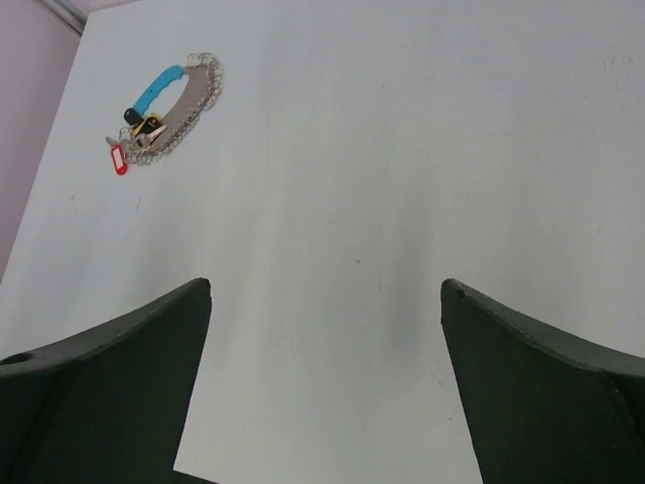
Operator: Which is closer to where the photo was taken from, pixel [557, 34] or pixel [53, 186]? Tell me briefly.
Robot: Pixel [557, 34].
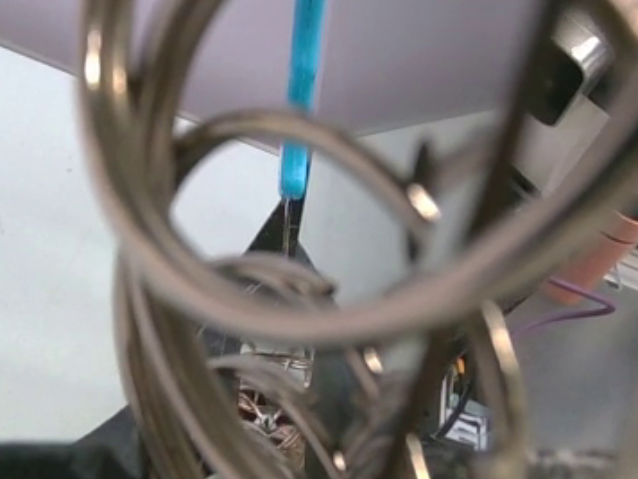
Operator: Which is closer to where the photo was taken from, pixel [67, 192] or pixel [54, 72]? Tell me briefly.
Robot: Pixel [67, 192].
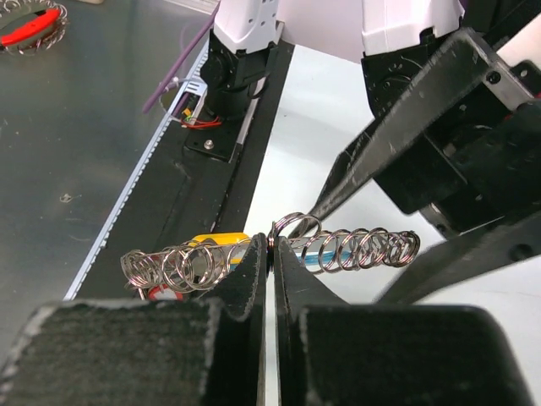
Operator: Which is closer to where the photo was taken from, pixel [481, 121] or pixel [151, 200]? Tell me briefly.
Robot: Pixel [481, 121].
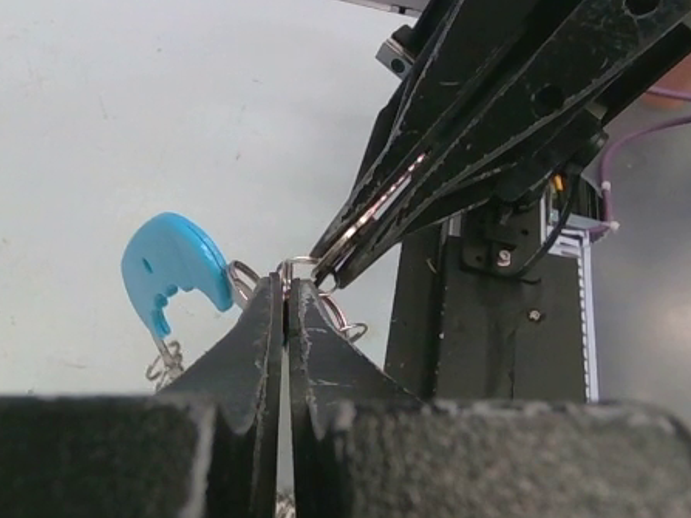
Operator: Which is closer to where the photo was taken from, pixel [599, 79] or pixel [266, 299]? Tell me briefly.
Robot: Pixel [266, 299].
